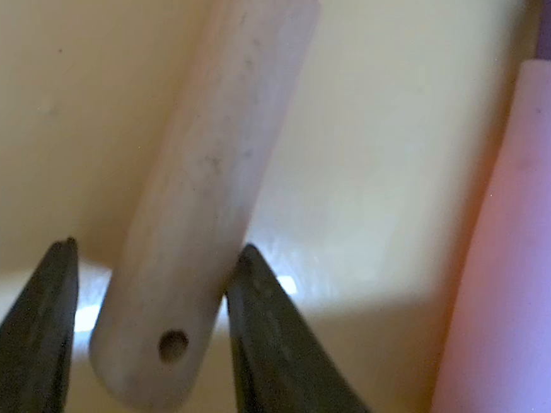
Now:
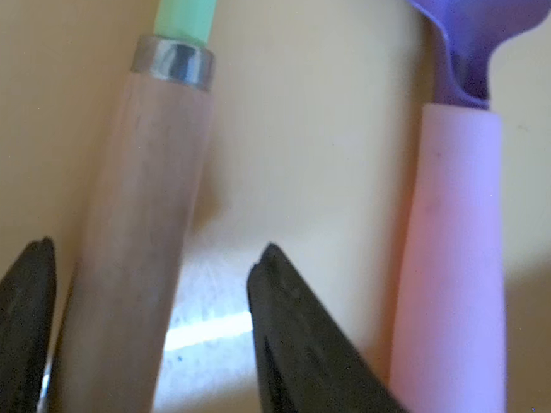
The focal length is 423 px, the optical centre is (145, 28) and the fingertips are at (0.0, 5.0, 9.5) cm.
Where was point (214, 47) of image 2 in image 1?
out of view
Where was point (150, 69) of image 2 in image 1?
out of view
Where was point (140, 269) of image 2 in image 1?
[230, 168]
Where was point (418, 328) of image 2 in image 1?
[493, 285]
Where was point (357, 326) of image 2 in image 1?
[419, 279]
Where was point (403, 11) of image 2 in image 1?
out of view
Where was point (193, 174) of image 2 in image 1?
[292, 81]
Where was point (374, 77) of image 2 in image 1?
[471, 29]
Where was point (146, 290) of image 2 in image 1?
[234, 195]
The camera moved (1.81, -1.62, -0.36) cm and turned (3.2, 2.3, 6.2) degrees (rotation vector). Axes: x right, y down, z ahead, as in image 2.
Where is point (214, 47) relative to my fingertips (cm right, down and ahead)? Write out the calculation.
In image 1: out of view, so can't triangulate
Depth by eye: about 11.4 cm
Right of the camera = (x - centre x) * depth / focal length = (214 - 145) * 11.4 / 423 = 1.9 cm
Down from the camera = (y - centre y) * depth / focal length = (47 - 28) * 11.4 / 423 = 0.5 cm
Offset = (right, down, depth) - fingertips = (1.9, 0.5, 11.4) - (0.0, 5.0, 9.5) = (1.9, -4.5, 1.9) cm
Between the fingers? no
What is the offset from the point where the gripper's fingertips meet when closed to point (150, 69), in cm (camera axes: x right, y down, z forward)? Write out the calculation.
In image 1: out of view, so can't triangulate
Depth by eye: about 9.4 cm
Right of the camera = (x - centre x) * depth / focal length = (150 - 145) * 9.4 / 423 = 0.1 cm
Down from the camera = (y - centre y) * depth / focal length = (69 - 28) * 9.4 / 423 = 0.9 cm
Offset = (right, down, depth) - fingertips = (0.1, 0.9, 9.4) - (0.0, 5.0, 9.5) = (0.1, -4.1, -0.1) cm
Between the fingers? no
